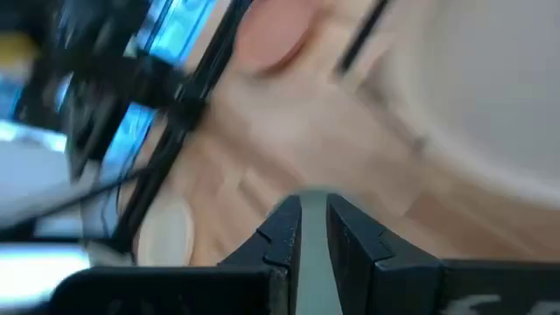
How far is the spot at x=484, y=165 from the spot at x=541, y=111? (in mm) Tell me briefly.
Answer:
That's roughly 66 mm.
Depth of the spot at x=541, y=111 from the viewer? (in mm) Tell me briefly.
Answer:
Roughly 254 mm from the viewpoint.
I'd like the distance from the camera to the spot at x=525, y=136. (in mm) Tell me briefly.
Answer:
Close to 257 mm.
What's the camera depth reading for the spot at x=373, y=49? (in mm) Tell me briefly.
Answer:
Depth: 383 mm.
